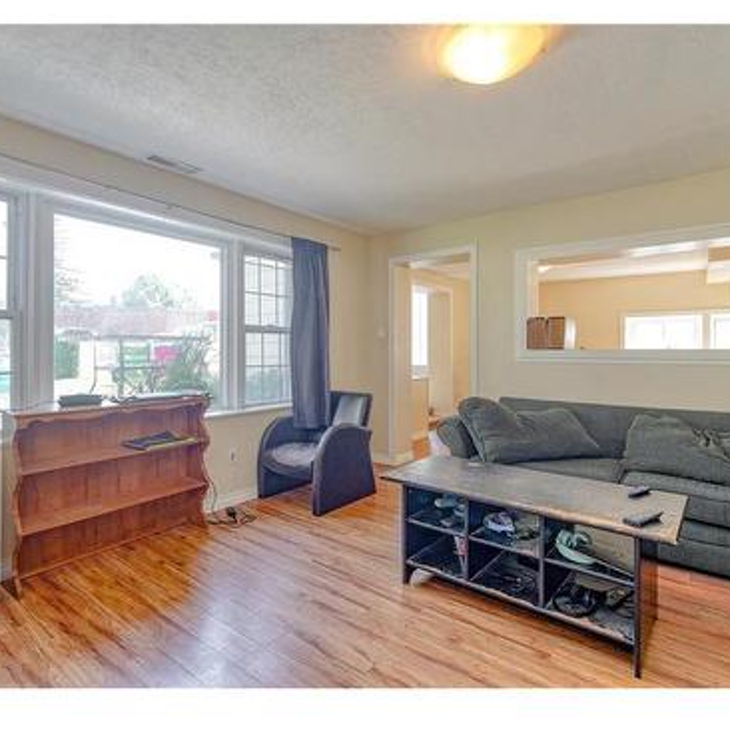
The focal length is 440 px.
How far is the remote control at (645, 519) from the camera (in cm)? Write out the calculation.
Edges: (622, 521), (662, 515)
Physical size parallel to the image plane ≈ 15.4 cm
Size in pixels = √((662 - 622)² + (521 - 515)²) = 40 px
Depth = focal length × physical size / size in pixels = 440 × 15.4 / 40 = 169.4 cm
